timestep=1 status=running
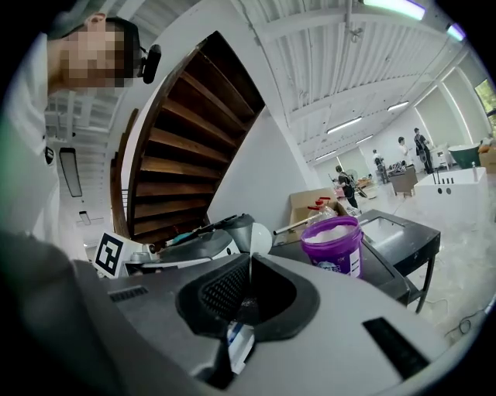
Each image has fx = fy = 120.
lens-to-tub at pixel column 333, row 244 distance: 212 mm.
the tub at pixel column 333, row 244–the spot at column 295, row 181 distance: 1437 mm.
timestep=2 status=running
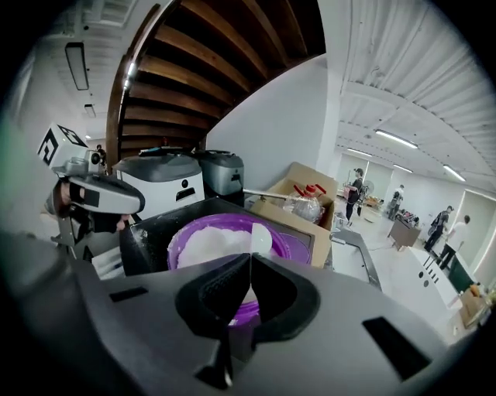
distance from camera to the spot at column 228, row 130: 1528 mm.
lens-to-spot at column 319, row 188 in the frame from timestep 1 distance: 1409 mm.
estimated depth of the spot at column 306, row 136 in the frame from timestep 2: 1148 mm.
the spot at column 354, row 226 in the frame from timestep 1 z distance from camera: 256 mm.
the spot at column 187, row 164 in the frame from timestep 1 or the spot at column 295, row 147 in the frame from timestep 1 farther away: The spot at column 295, row 147 in the frame from timestep 1.
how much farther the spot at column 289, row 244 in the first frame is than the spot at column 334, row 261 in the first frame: 467 mm.
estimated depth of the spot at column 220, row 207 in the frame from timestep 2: 606 mm.
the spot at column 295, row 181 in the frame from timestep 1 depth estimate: 1546 mm.
